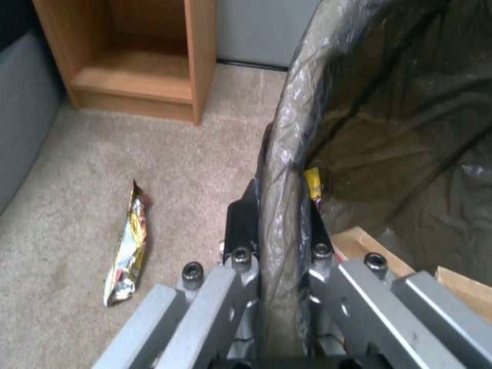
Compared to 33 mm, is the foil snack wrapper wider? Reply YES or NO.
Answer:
YES
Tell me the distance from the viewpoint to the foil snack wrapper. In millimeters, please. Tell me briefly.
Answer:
Looks like 541 mm.
